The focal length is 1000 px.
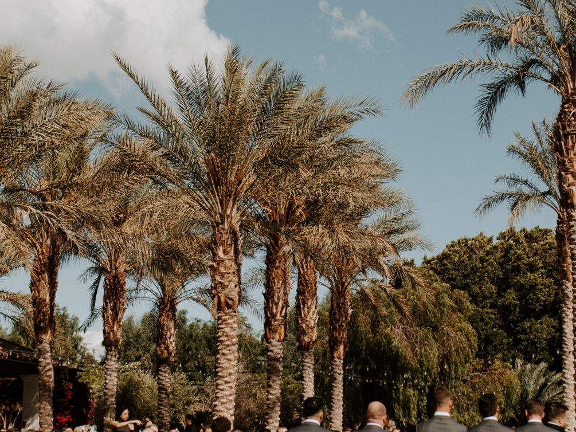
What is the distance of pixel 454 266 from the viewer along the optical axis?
50.3 m

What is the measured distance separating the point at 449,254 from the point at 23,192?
3239 cm

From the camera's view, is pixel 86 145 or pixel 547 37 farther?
pixel 86 145

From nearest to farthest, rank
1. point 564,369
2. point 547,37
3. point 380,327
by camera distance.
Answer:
point 547,37
point 564,369
point 380,327

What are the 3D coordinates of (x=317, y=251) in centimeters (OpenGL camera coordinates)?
(71, -81, -2340)

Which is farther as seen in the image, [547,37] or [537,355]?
[537,355]

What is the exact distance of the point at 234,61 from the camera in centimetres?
2096

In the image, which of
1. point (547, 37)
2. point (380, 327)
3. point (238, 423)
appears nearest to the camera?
point (547, 37)

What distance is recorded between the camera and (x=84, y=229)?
23.4 m

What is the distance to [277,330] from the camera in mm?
26240

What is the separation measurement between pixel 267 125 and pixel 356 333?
16.2 m

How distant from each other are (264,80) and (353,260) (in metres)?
6.04

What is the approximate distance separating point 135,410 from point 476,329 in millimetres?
16030

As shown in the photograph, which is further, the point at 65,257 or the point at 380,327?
the point at 380,327

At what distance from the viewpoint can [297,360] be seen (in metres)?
47.7

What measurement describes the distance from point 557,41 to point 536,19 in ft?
2.09

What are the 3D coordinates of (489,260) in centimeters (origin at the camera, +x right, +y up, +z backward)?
(1000, -222, -4925)

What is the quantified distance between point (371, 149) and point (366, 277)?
4499 mm

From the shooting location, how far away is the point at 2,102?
20594 mm

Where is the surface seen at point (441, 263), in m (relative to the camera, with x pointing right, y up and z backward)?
(7.88, -2.42, -51.23)

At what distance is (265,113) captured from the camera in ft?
69.5

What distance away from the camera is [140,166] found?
71.1ft

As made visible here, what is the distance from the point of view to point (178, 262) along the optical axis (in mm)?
27704
